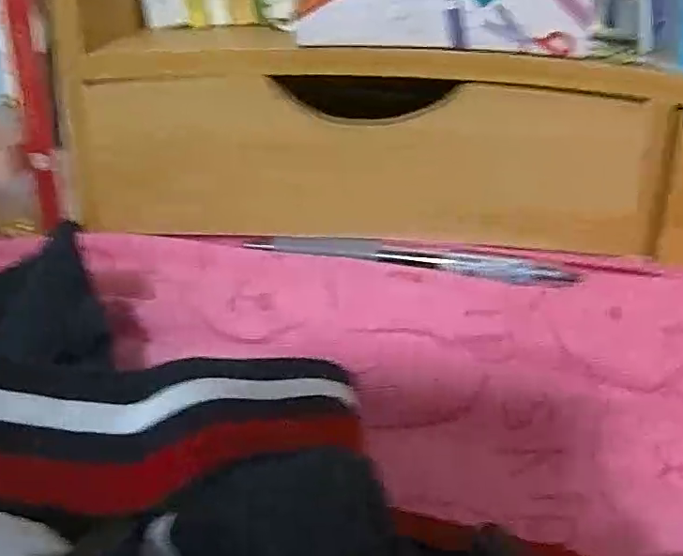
For pixel (366,164) versus pixel (588,418), closer to the camera is pixel (588,418).
From the camera's viewpoint, the closer of pixel (464,409) and pixel (619,81) is pixel (464,409).
The camera sees pixel (149,288) at a depth of twenty-six centimetres.
Pixel (493,264) lies at roughly twenty-seven centimetres from the camera.
